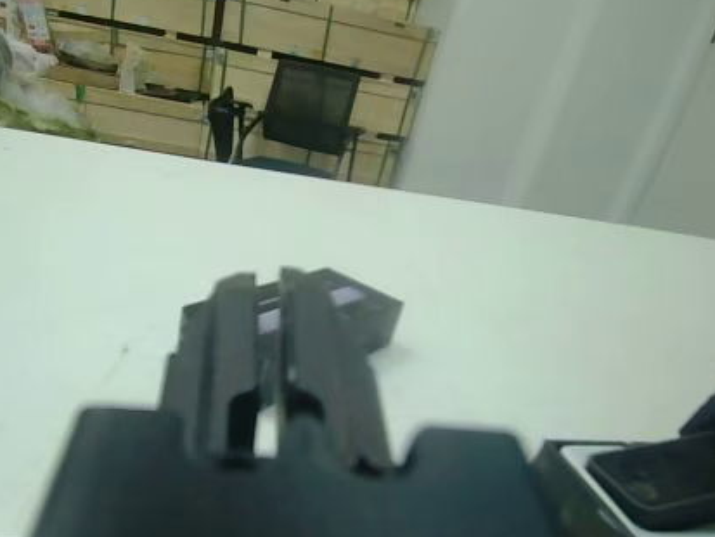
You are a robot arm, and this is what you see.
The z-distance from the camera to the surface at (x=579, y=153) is 2.36 m.
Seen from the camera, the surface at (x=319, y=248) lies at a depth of 0.41 m.
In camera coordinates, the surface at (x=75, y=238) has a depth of 0.32 m.
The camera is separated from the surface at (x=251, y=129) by 2.24 m.
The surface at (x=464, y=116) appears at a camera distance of 2.40 m.
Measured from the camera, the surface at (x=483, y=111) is 2.38 m away.
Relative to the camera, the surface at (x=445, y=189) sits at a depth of 2.50 m.
